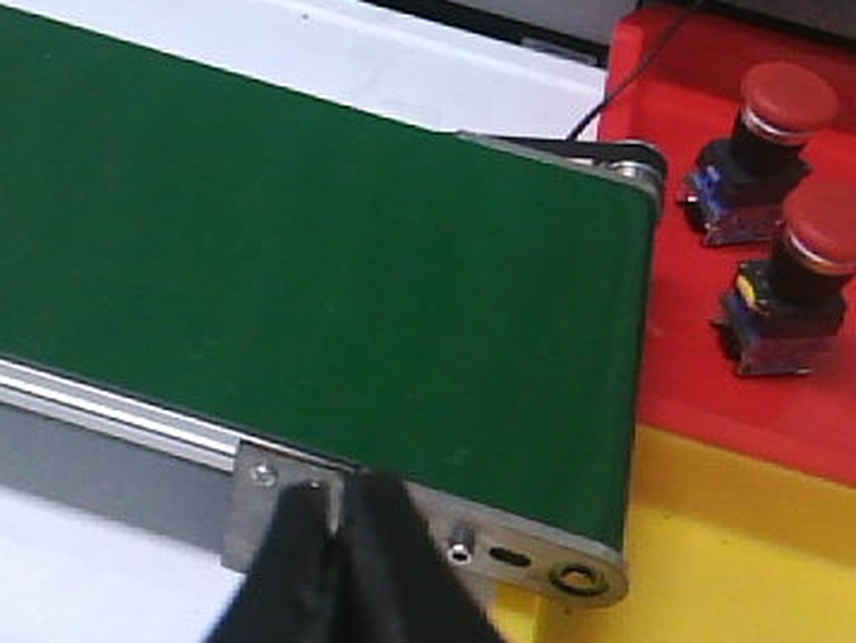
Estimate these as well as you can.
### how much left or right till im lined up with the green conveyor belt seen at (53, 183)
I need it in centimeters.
Something like 9.5 centimeters to the left.

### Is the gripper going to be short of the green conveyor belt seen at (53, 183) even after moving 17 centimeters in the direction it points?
Yes

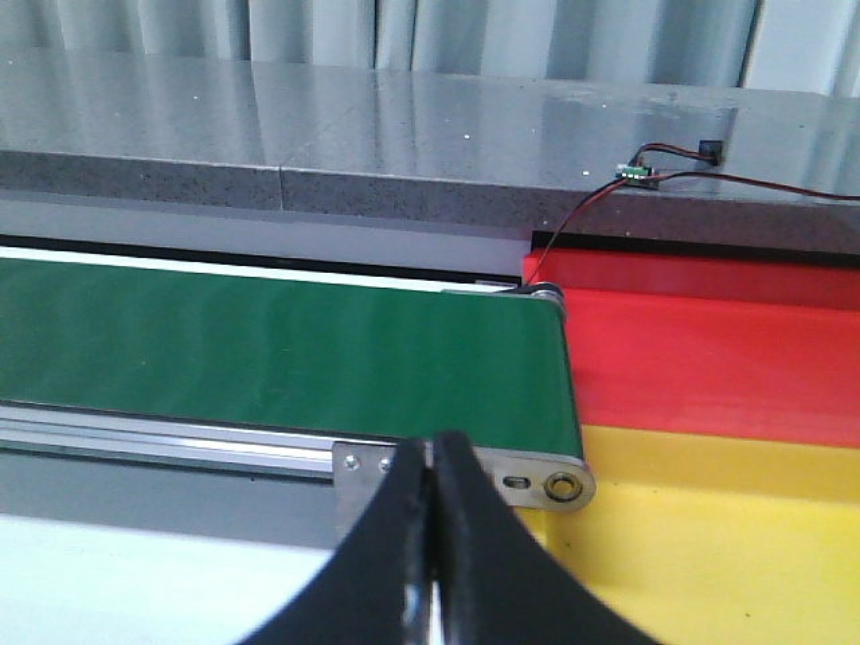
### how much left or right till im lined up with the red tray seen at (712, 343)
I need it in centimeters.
Something like 21.2 centimeters to the right.

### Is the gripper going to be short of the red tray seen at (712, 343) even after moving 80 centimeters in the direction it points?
No

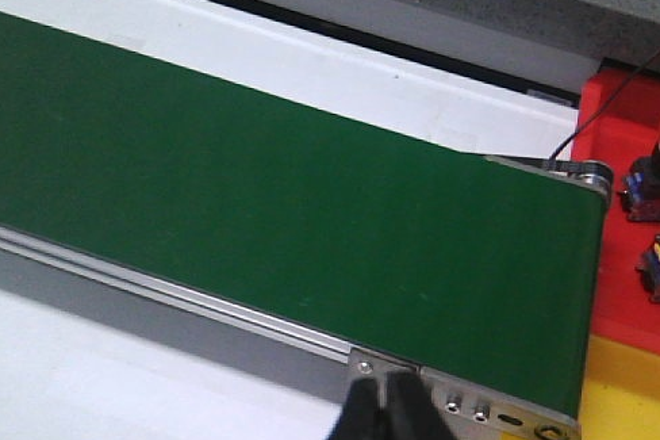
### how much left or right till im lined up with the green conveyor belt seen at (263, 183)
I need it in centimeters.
Something like 7.0 centimeters to the left.

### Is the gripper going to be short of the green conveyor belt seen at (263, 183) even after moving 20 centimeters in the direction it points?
Yes

